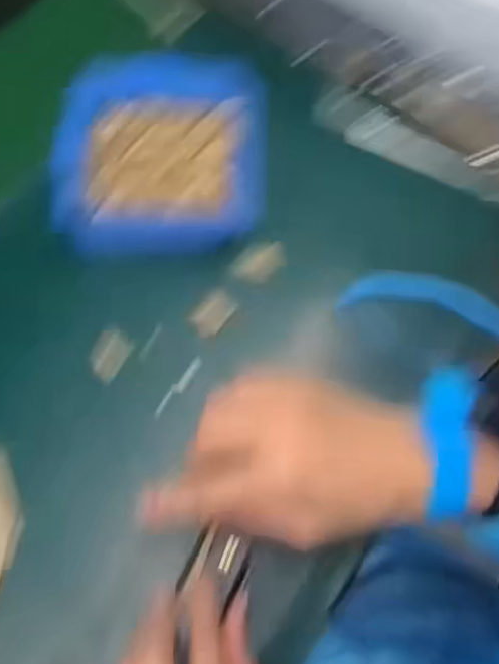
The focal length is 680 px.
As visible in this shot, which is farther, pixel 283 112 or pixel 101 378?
pixel 283 112

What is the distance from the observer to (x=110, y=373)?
48.4 cm

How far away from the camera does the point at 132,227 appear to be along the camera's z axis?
0.503m

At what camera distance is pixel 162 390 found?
0.480 m

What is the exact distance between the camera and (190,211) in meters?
0.507

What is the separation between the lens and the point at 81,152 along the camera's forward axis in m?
0.491

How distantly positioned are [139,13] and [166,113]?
0.161 metres

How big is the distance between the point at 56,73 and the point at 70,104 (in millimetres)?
108

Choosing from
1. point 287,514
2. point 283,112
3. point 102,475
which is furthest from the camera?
point 283,112

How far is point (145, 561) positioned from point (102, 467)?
0.209 ft

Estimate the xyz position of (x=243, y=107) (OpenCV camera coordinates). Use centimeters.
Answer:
(-0.5, -17.2, 50.3)

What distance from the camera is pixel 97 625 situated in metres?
0.437

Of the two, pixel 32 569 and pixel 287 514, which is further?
pixel 32 569

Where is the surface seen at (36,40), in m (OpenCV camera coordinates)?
(-0.189, -0.258, 0.562)

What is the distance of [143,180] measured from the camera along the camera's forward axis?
0.503 metres

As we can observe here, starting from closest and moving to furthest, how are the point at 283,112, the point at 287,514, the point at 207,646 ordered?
the point at 287,514
the point at 207,646
the point at 283,112

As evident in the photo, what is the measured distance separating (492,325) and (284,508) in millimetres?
216

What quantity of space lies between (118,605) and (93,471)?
80 mm

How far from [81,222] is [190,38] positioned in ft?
0.718

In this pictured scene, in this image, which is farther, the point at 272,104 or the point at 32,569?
the point at 272,104

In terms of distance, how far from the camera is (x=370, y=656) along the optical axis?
1.731 ft

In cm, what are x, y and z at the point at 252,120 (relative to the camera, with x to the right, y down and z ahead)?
(0.2, -16.3, 50.4)

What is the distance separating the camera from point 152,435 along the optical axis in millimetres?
471
